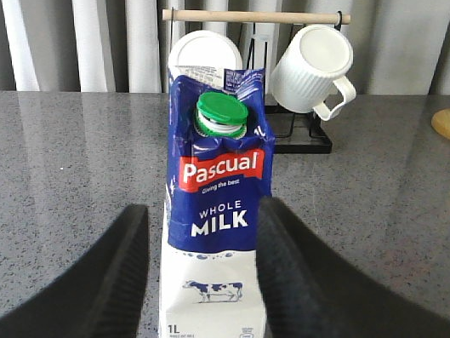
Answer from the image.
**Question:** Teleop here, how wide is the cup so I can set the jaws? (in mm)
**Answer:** 98 millimetres

